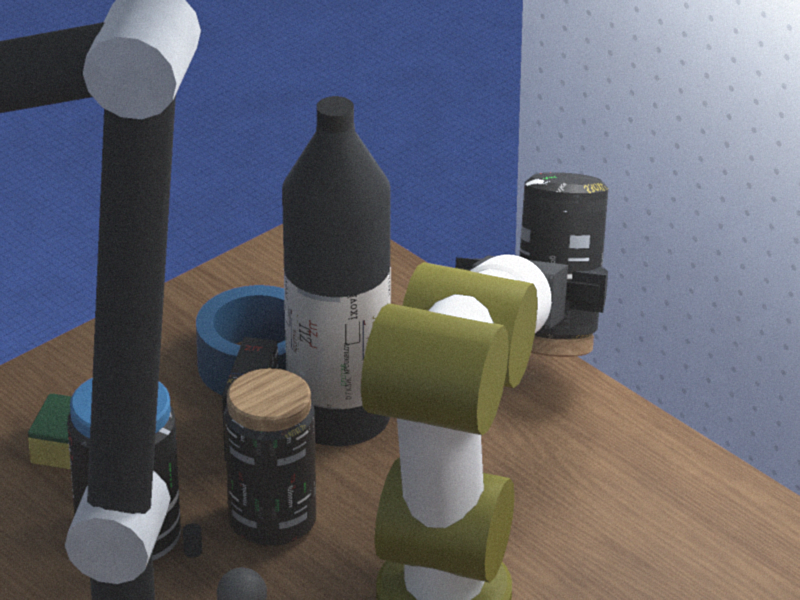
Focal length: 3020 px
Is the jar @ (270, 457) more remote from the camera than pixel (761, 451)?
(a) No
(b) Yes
a

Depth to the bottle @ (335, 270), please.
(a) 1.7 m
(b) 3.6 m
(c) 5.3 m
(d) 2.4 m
d

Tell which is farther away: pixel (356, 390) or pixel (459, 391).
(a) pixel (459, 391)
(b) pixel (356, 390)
b

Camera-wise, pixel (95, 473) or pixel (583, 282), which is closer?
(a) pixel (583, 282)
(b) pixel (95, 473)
b

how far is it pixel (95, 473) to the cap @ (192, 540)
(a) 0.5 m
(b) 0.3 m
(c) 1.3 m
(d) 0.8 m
b

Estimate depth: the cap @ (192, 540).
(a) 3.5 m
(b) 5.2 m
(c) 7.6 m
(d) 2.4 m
d

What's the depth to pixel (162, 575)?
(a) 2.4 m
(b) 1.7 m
a

